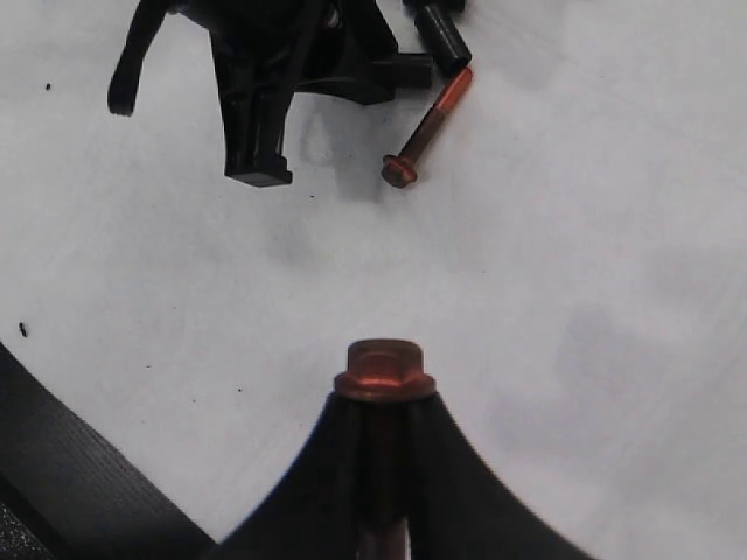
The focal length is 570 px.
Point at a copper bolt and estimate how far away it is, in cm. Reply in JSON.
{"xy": [386, 368], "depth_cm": 10.4}
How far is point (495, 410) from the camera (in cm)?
28.6
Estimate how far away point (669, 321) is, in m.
0.287
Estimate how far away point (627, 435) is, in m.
0.280
